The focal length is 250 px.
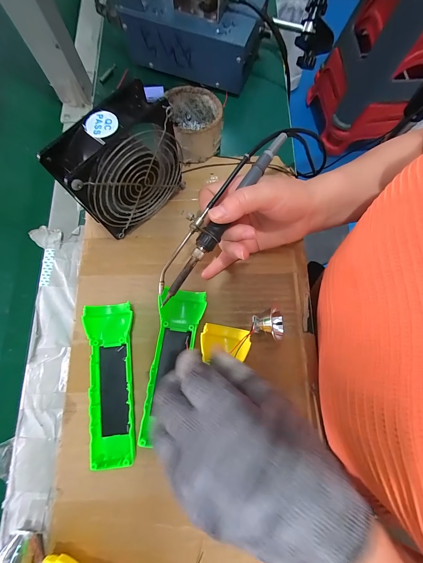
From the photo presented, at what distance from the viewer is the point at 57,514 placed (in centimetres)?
24.5

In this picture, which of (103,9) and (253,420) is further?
(103,9)

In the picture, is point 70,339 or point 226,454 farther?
point 70,339

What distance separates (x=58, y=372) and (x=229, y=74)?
1.493ft

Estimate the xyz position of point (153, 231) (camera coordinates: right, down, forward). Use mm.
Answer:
(-75, -65, 318)

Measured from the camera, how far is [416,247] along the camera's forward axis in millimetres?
194

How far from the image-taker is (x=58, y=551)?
0.23m

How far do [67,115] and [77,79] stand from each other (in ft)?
0.17

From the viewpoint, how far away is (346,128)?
3.527ft

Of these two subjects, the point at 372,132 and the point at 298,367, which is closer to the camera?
the point at 298,367

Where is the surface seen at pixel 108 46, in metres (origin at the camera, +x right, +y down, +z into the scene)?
(-0.176, -0.401, 0.417)

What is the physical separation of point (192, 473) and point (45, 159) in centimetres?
26.3

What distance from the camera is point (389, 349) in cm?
18.9

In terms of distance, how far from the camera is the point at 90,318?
0.888ft

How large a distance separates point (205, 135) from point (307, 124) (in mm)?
1389

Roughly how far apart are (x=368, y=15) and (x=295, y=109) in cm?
43.9

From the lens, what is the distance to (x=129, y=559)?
23.5 cm

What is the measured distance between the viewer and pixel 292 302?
0.30 meters

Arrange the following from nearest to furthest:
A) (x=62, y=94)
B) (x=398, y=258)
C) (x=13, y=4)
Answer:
(x=398, y=258)
(x=13, y=4)
(x=62, y=94)

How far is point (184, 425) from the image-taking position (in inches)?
5.87

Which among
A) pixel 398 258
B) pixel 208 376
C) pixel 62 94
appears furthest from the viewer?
pixel 62 94

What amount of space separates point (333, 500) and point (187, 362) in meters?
0.11

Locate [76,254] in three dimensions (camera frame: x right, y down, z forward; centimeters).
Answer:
(-17.4, -3.5, 31.7)
